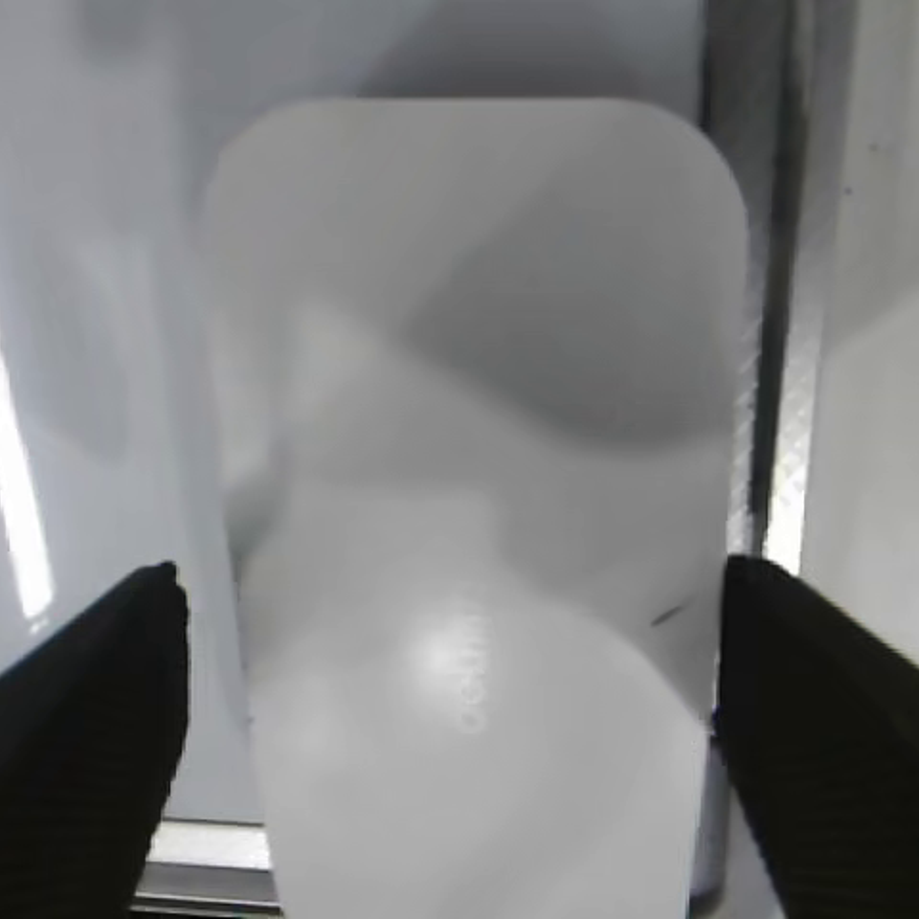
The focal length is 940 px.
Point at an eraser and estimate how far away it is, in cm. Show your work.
Location: (483, 519)
Endpoints: (226, 509), (726, 509)
Size in pixels = 726 - 226 = 500 px
Physical size: about 6.3 cm
Distance from the camera = focal length * physical size / size in pixels = 940 * 6.3 / 500 = 11.8 cm
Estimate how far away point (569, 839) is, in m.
0.135
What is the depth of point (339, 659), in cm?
12.6
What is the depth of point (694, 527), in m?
0.116
